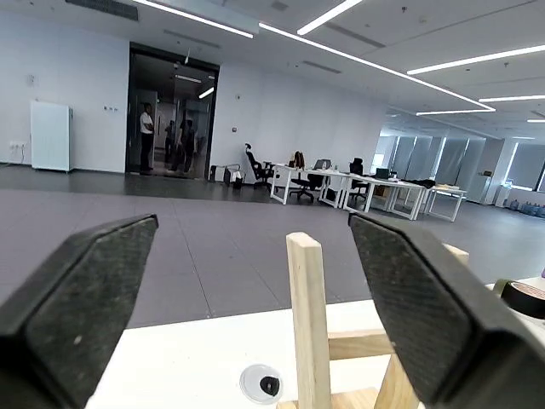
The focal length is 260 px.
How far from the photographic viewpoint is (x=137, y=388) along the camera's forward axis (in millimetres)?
322

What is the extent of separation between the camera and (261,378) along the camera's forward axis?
36.6cm

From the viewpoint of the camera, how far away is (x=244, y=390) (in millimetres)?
343

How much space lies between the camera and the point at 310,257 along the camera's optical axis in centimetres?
21.6

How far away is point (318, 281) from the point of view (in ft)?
0.717

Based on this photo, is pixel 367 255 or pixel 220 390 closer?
pixel 367 255

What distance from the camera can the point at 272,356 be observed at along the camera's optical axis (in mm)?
410

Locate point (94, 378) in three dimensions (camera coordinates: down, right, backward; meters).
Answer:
(0.039, -0.042, -0.061)

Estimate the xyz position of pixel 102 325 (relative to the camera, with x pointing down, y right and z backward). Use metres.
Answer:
(0.028, -0.042, -0.065)

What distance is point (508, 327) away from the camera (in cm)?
4.2

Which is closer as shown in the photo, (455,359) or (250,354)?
(455,359)

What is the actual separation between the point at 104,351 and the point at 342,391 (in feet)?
1.295

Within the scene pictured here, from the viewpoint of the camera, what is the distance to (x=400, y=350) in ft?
0.217

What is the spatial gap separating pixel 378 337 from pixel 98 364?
0.273m

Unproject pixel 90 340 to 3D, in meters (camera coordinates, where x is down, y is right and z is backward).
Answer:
(0.029, -0.042, -0.060)

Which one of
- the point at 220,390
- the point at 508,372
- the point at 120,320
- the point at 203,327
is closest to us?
the point at 508,372

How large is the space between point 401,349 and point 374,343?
0.769ft

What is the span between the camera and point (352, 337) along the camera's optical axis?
0.256 m

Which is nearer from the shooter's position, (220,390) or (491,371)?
(491,371)

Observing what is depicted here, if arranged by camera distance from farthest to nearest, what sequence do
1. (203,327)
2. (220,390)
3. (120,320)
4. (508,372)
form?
1. (203,327)
2. (220,390)
3. (120,320)
4. (508,372)

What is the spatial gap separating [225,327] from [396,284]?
1.459ft

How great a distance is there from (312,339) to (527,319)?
72.4 cm
